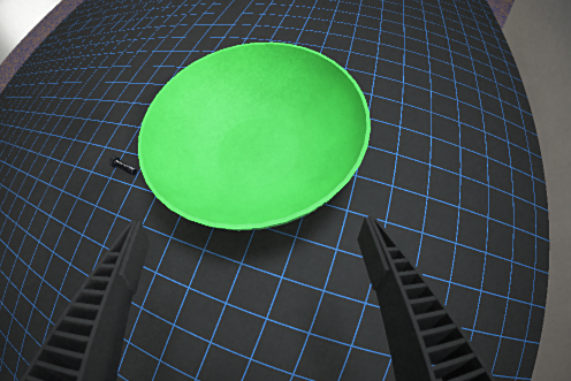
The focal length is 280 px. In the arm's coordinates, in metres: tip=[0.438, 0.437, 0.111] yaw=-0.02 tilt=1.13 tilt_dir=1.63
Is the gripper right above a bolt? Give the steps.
Bolt: at (122, 166)
Spot straight below the gripper: (274, 270)
Offset right in the picture: about -0.159 m
Offset up in the picture: about 0.114 m
Picture right, in the arm's axes = (cos(yaw), sin(yaw)) = (cos(-0.02), sin(-0.02)) = (1.000, -0.020)
Picture up, in the arm's axes = (-sin(yaw), cos(yaw)) = (0.020, 1.000)
Move = offset right * picture right + offset up * picture up = -0.159 * (1.000, -0.020) + 0.114 * (0.020, 1.000) = (-0.157, 0.117) m
Target = tip + move = (0.438, 0.437) + (-0.157, 0.117) = (0.281, 0.554) m
Length of the move = sqrt((-0.157)^2 + 0.117^2) = 0.196 m
Lined up (within 0.02 m)? 0.196 >= 0.02, so no
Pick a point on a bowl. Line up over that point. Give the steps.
Bowl: at (253, 136)
Spot straight below the gripper: (274, 270)
Offset right in the picture: about -0.015 m
Offset up in the picture: about 0.132 m
Picture right, in the arm's axes = (cos(yaw), sin(yaw)) = (cos(-0.02), sin(-0.02)) = (1.000, -0.020)
Picture up, in the arm's axes = (-sin(yaw), cos(yaw)) = (0.020, 1.000)
Move = offset right * picture right + offset up * picture up = -0.015 * (1.000, -0.020) + 0.132 * (0.020, 1.000) = (-0.012, 0.132) m
Target = tip + move = (0.438, 0.437) + (-0.012, 0.132) = (0.426, 0.569) m
Length of the move = sqrt((-0.012)^2 + 0.132^2) = 0.133 m
Already lined up (within 0.02 m)? 0.133 >= 0.02, so no
